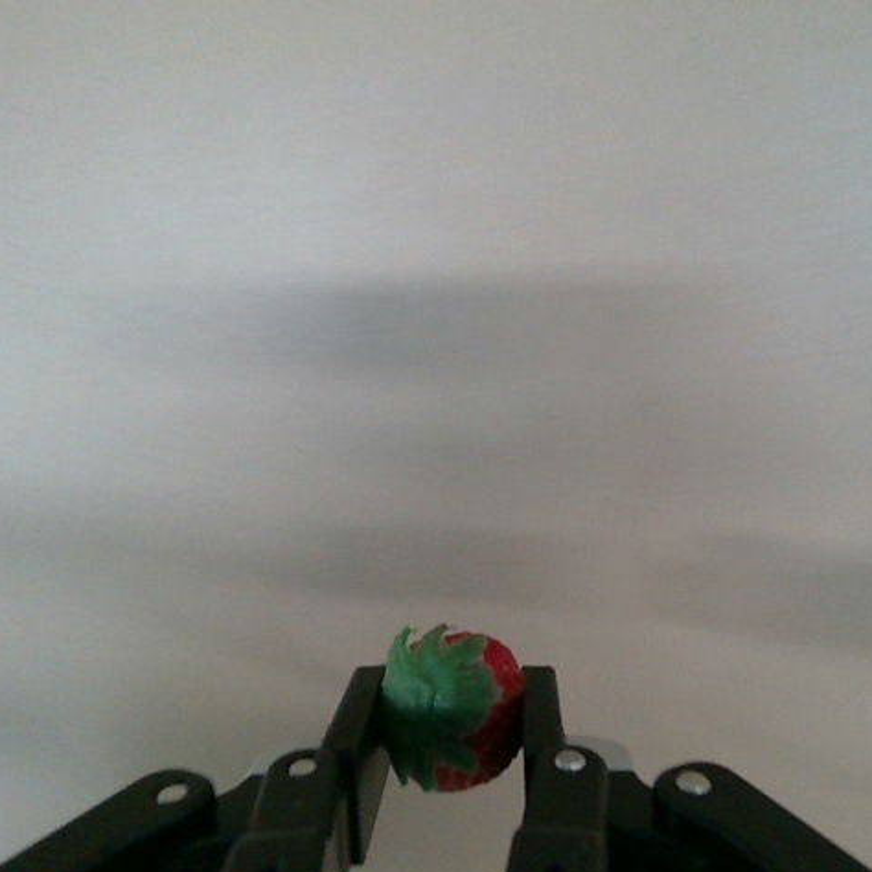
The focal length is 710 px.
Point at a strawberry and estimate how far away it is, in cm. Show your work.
Pixel: (453, 709)
Edge pixels: (445, 792), (456, 631)
Span in pixels = √((456 − 445)² + (792 − 631)²) = 161 px
Real span ≈ 3.0 cm
Distance = focal length × real span ÷ span in pixels = 710 × 3.0 ÷ 161 = 13.2 cm
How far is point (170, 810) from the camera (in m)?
0.104
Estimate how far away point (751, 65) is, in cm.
19.0
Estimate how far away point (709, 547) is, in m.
0.225
